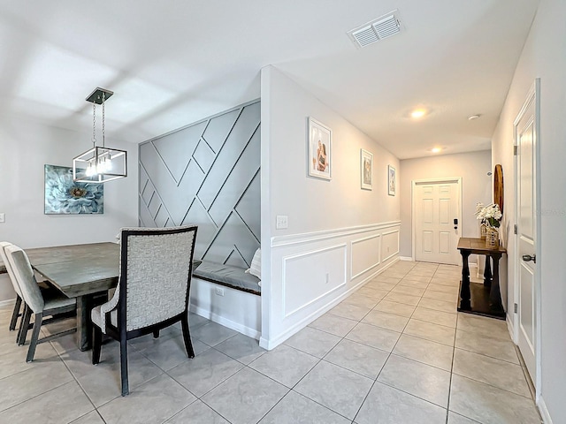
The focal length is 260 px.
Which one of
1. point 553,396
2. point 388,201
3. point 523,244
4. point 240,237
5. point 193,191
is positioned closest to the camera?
point 553,396

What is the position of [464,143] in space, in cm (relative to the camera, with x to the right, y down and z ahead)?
(334, -126, 476)

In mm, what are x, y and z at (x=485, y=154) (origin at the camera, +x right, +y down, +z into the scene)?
(4110, -1178, 5277)

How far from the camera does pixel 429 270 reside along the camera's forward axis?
5.06 metres

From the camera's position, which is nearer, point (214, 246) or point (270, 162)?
point (270, 162)

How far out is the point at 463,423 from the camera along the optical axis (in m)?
1.44

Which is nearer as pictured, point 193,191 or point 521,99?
point 521,99

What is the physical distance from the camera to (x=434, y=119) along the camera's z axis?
3.55 meters

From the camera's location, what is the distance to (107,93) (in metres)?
2.71

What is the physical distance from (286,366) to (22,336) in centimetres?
233

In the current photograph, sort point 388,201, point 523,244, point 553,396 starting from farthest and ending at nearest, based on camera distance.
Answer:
point 388,201, point 523,244, point 553,396

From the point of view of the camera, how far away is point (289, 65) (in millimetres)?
2283

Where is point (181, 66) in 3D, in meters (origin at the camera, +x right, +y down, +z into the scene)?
(-0.90, -1.29, 2.30)

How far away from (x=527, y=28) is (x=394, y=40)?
876 mm

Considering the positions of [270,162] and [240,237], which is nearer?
[270,162]

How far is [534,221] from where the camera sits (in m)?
1.70

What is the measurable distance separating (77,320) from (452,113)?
15.3ft

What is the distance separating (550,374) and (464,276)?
1972mm

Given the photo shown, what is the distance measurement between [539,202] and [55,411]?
10.5 feet

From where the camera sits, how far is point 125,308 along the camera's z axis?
173cm

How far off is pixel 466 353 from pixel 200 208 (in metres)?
3.32

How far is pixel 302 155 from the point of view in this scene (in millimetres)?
2682

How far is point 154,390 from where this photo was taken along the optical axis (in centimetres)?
172
